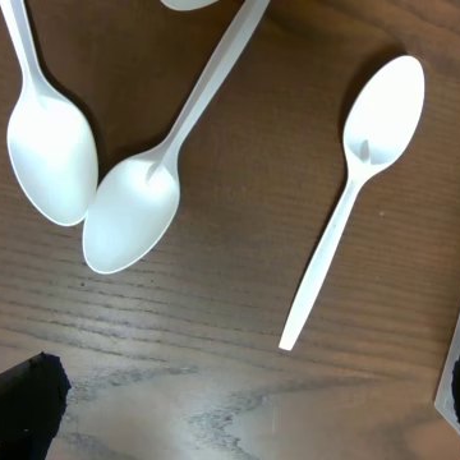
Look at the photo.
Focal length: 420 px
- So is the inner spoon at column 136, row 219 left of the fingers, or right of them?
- Should be left.
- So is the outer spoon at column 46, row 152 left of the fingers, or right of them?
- Should be left.
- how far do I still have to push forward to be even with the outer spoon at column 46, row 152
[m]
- 0.112 m.
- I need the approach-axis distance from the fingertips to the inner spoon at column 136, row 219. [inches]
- Estimated 4.3 in.
